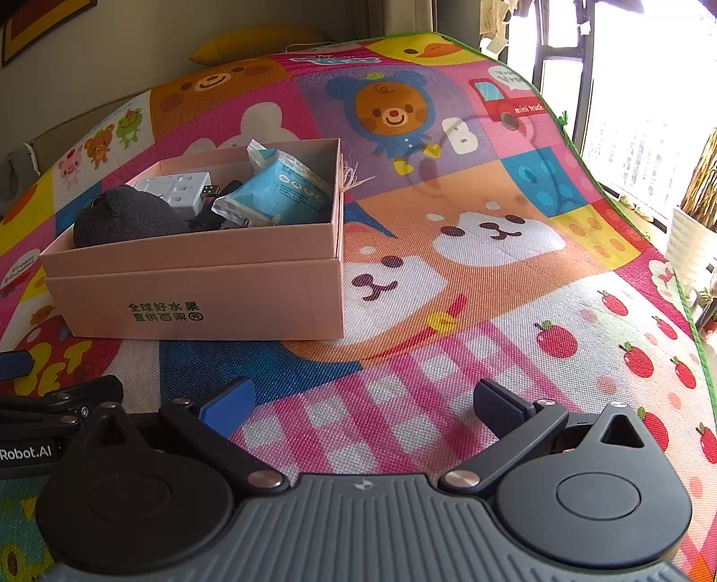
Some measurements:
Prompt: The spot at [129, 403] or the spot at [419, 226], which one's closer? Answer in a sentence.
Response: The spot at [129, 403] is nearer.

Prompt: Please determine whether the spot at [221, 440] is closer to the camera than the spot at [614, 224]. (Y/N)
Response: Y

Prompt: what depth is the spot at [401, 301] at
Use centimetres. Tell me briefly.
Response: Around 20.9 centimeters.

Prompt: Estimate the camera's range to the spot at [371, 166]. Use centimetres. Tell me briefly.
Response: Roughly 34.8 centimeters.

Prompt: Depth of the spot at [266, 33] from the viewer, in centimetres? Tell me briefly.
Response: 70.7 centimeters.

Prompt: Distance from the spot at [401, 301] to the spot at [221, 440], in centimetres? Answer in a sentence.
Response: That's roughly 15.5 centimeters.

